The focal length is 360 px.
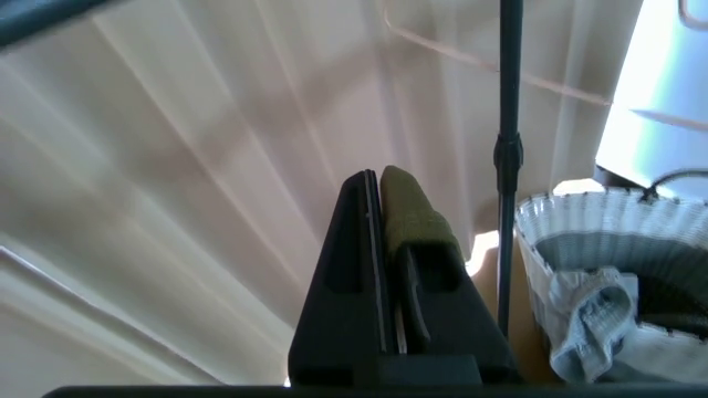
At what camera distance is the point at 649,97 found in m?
0.977

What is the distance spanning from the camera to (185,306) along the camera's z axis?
0.714 meters

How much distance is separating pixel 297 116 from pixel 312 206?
190 millimetres

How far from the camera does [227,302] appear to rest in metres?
0.766

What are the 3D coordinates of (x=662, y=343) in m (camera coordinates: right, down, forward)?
(0.462, 0.216, 0.522)

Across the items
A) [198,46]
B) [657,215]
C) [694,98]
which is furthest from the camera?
[694,98]

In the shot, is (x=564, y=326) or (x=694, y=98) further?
(x=694, y=98)

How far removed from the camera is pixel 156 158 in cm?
51.7

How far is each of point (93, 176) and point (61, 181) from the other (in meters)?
0.039

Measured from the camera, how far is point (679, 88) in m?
0.915

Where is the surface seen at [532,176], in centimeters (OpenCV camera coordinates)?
(55.7, -6.7, 108.9)

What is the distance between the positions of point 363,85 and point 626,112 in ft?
2.975

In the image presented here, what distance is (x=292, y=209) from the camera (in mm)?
686

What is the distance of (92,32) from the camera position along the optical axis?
0.414 meters

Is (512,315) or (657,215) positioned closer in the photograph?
(657,215)

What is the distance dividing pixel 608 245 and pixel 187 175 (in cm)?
86.7

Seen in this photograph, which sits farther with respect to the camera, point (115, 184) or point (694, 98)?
point (694, 98)

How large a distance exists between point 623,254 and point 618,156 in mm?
510

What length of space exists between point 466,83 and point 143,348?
84.6 cm

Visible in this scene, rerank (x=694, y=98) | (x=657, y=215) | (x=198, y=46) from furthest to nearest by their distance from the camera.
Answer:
(x=694, y=98)
(x=657, y=215)
(x=198, y=46)

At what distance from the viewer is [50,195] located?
1.567 feet

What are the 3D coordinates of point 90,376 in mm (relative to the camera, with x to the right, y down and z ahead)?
(-512, 351, 693)

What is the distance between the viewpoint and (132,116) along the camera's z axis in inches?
18.68
